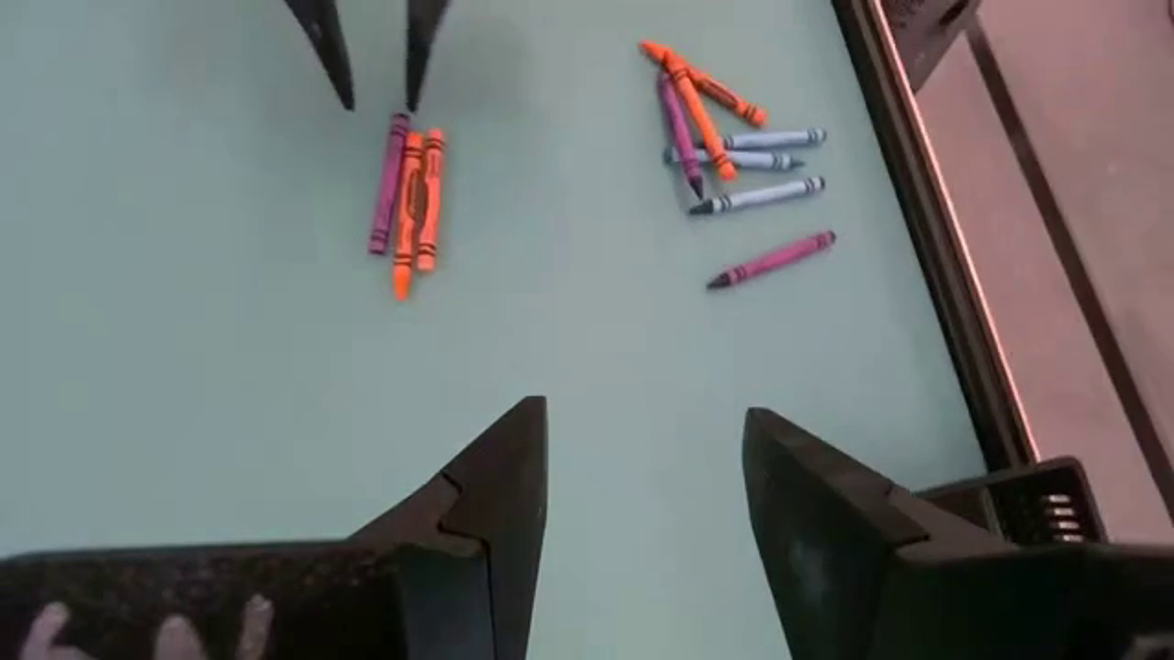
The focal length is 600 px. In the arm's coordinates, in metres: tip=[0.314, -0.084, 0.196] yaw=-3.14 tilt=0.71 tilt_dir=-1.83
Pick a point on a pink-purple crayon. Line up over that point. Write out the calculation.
Pink-purple crayon: at (400, 121)
Where the gripper would land: (524, 494)
Error right in the picture ≈ -0.078 m
Error up in the picture ≈ 0.191 m
Picture right, in the arm's axes = (cos(yaw), sin(yaw)) = (cos(-3.14), sin(-3.14)) = (-1.000, -0.002)
Picture up, in the arm's axes = (-sin(yaw), cos(yaw)) = (0.002, -1.000)
Move = error right × picture right + error up × picture up = -0.078 × (-1.000, -0.002) + 0.191 × (0.002, -1.000) = (0.078, -0.191) m
Goal = tip + move = (0.314, -0.084) + (0.078, -0.191) = (0.392, -0.275) m
Length of the move = √(0.078² + (-0.191)²) = 0.206 m
Lined up already (within 0.02 m)? 0.206 ≥ 0.02, so no
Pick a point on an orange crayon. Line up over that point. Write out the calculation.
Orange crayon: at (413, 193)
Where the gripper would land: (524, 494)
Error right in the picture ≈ -0.067 m
Error up in the picture ≈ 0.150 m
Picture right, in the arm's axes = (cos(yaw), sin(yaw)) = (cos(-3.14), sin(-3.14)) = (-1.000, -0.002)
Picture up, in the arm's axes = (-sin(yaw), cos(yaw)) = (0.002, -1.000)
Move = error right × picture right + error up × picture up = -0.067 × (-1.000, -0.002) + 0.150 × (0.002, -1.000) = (0.067, -0.150) m
Goal = tip + move = (0.314, -0.084) + (0.067, -0.150) = (0.381, -0.234) m
Length of the move = √(0.067² + (-0.150)²) = 0.164 m
Lined up already (within 0.02 m)? 0.164 ≥ 0.02, so no
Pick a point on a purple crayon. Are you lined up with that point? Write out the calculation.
Purple crayon: at (683, 138)
Where the gripper would land: (524, 494)
Error right in the picture ≈ 0.082 m
Error up in the picture ≈ 0.204 m
Picture right, in the arm's axes = (cos(yaw), sin(yaw)) = (cos(-3.14), sin(-3.14)) = (-1.000, -0.002)
Picture up, in the arm's axes = (-sin(yaw), cos(yaw)) = (0.002, -1.000)
Move = error right × picture right + error up × picture up = 0.082 × (-1.000, -0.002) + 0.204 × (0.002, -1.000) = (-0.082, -0.204) m
Goal = tip + move = (0.314, -0.084) + (-0.082, -0.204) = (0.232, -0.288) m
Length of the move = √((-0.082)² + (-0.204)²) = 0.220 m
Lined up (within 0.02 m)? 0.220 ≥ 0.02, so no
